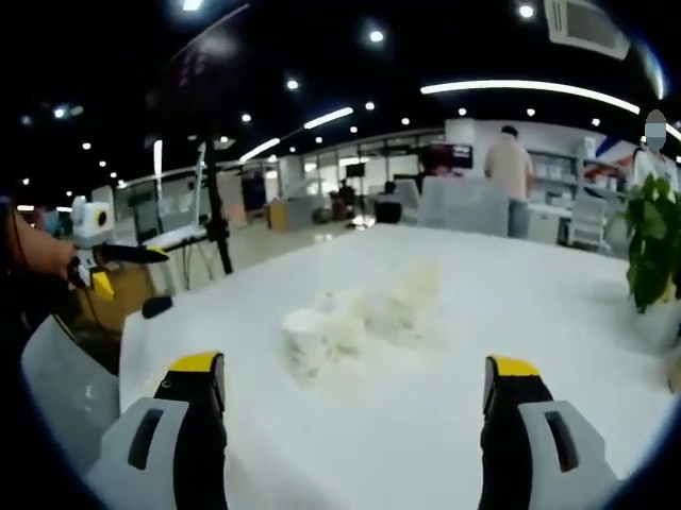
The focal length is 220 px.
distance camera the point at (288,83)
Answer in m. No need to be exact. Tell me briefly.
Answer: 2.3 m or so.
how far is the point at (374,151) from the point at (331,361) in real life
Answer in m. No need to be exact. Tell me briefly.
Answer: roughly 6.3 m
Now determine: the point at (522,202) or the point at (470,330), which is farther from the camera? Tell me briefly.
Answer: That's the point at (522,202).
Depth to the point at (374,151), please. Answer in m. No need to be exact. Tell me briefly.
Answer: Around 5.7 m.
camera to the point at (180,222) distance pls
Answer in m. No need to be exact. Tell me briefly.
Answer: Roughly 5.1 m from the viewpoint.
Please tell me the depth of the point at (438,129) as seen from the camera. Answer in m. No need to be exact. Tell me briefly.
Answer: Somewhere near 4.6 m.
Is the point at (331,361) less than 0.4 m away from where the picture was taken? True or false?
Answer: true
